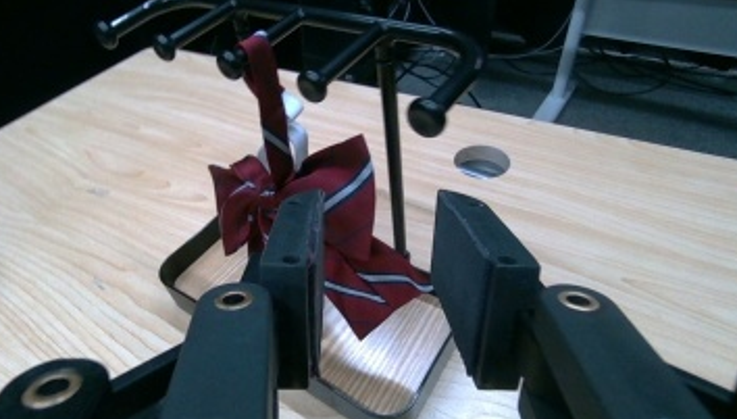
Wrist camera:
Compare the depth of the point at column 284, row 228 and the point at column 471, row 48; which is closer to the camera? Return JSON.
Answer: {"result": "point at column 284, row 228"}
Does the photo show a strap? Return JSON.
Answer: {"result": true}
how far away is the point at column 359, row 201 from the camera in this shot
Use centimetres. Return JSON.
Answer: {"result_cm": 20.2}
